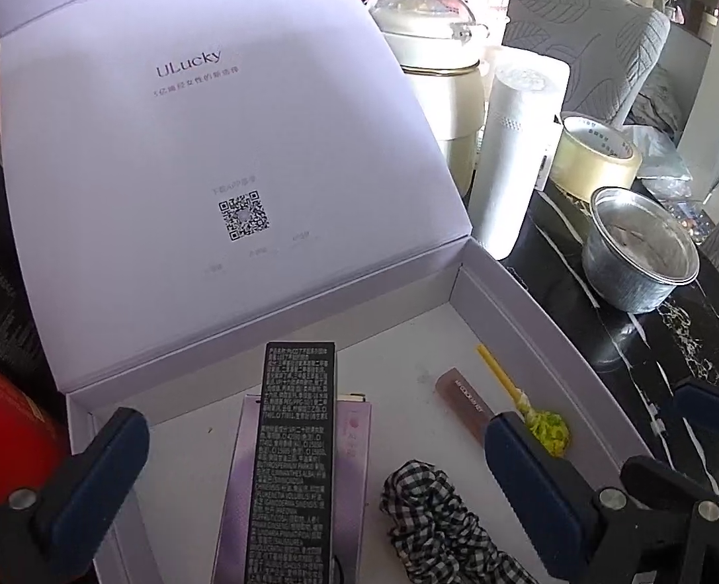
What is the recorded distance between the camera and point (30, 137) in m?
0.14

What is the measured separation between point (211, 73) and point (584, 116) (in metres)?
0.37

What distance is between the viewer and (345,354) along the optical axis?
225mm

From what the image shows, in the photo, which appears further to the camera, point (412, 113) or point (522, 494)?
point (412, 113)

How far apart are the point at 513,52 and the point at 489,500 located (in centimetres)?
32.8

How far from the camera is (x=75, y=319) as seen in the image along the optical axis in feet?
0.48

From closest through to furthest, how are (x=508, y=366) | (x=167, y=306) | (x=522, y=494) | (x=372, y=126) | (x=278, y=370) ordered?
(x=522, y=494) < (x=278, y=370) < (x=167, y=306) < (x=372, y=126) < (x=508, y=366)

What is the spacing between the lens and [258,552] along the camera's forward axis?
0.10 meters

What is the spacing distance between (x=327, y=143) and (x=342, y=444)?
135 millimetres

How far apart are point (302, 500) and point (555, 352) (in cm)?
13.6

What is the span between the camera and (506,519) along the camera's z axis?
0.17 m

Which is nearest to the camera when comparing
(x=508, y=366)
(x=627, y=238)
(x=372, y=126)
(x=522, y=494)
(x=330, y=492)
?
(x=522, y=494)

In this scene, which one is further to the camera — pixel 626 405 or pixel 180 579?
pixel 626 405

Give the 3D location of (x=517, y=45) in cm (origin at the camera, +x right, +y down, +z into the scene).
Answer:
(27.1, -39.9, 54.1)

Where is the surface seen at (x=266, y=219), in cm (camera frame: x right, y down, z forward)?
(-4.1, -3.2, 17.6)

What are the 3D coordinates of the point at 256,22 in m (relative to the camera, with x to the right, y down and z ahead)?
(-0.052, -0.148, 0.181)

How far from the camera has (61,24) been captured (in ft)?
0.48

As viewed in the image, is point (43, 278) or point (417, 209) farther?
point (417, 209)

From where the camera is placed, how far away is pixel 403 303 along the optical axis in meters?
0.22

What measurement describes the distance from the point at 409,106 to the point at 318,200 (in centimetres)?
7.6

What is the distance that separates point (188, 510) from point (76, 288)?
120mm

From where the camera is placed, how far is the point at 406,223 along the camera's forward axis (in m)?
0.20

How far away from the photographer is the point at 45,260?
14.3 centimetres
